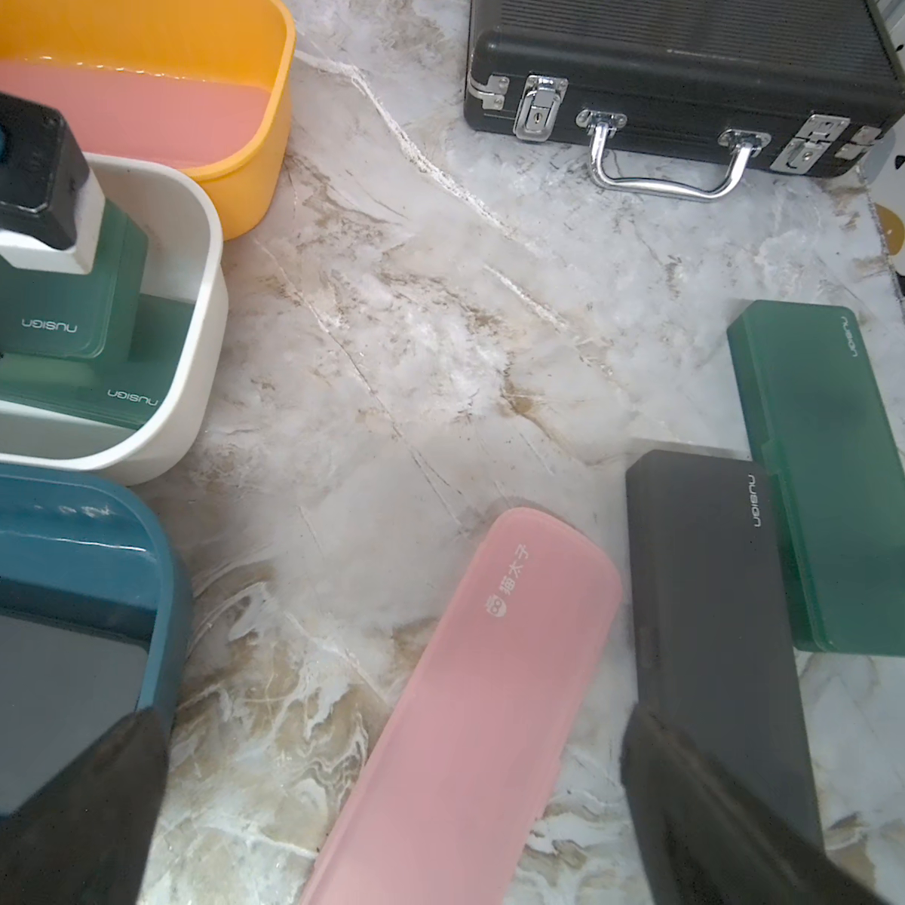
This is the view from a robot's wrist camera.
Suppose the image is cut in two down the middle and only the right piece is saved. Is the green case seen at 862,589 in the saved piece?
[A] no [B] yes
B
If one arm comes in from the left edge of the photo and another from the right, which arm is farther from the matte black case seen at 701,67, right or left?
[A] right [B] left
B
